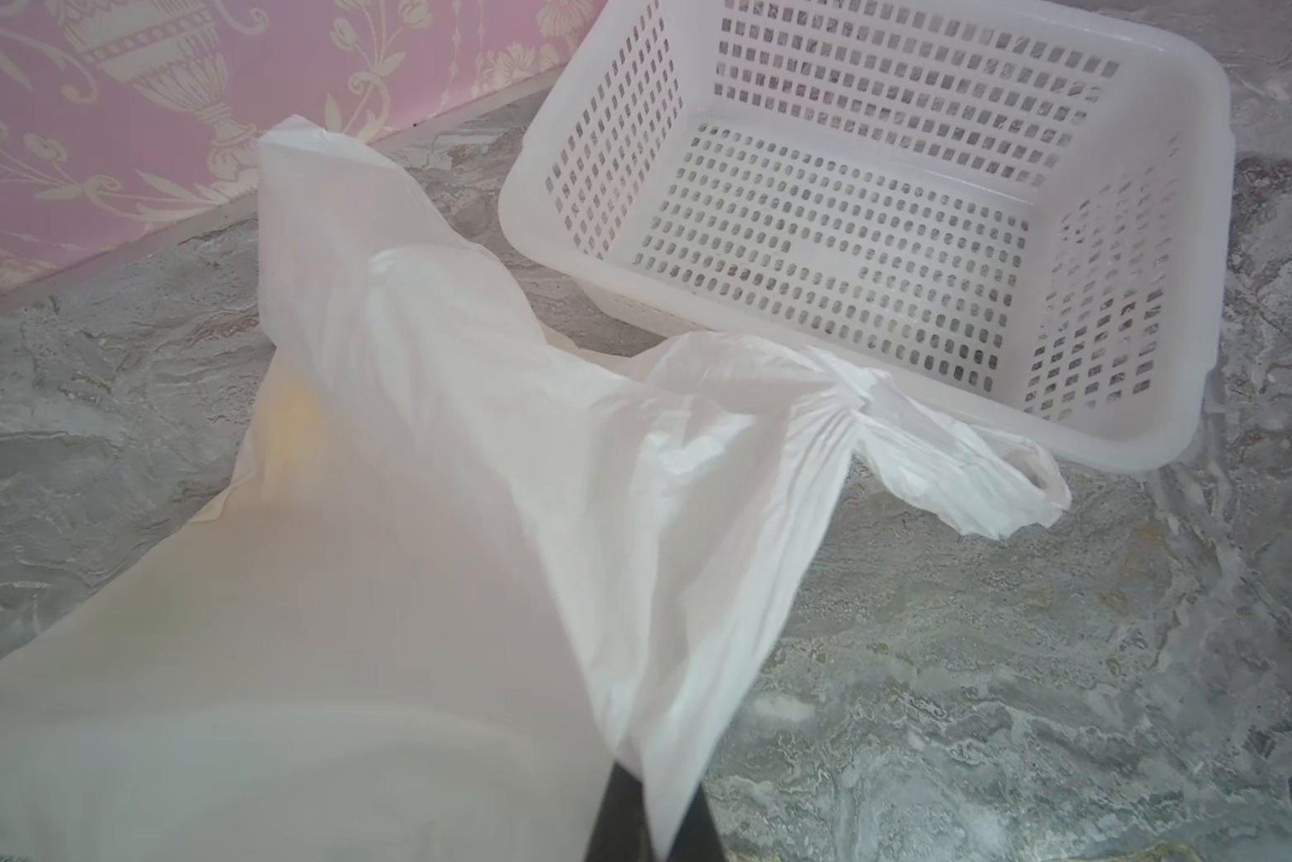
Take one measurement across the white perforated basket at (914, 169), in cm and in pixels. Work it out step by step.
Real size: about 35.6 cm
Opposite edges: (562, 75), (1223, 278)
Size in the image = sqrt((1223 - 562)^2 + (278 - 75)^2) = 691 px
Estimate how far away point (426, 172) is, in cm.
44.9
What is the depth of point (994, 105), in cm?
37.1
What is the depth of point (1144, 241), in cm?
30.3
